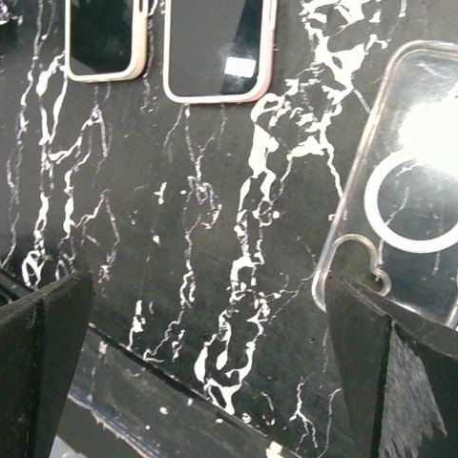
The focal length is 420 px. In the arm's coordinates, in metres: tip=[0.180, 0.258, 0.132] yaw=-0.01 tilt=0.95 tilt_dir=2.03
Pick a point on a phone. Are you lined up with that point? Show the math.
Phone: pixel (218, 43)
Spot straight below the gripper: (316, 251)
Gap right in the picture ≈ -0.059 m
Gap up in the picture ≈ 0.128 m
Picture right, in the arm's axes = (cos(yaw), sin(yaw)) = (cos(-0.01), sin(-0.01)) = (1.000, -0.010)
Picture up, in the arm's axes = (-sin(yaw), cos(yaw)) = (0.010, 1.000)
Move = gap right × picture right + gap up × picture up = -0.059 × (1.000, -0.010) + 0.128 × (0.010, 1.000) = (-0.058, 0.129) m
Goal = tip + move = (0.180, 0.258) + (-0.058, 0.129) = (0.122, 0.387) m
Distance to move = √((-0.058)² + 0.129²) = 0.141 m
Lined up (within 0.02 m)? 0.141 ≥ 0.02, so no
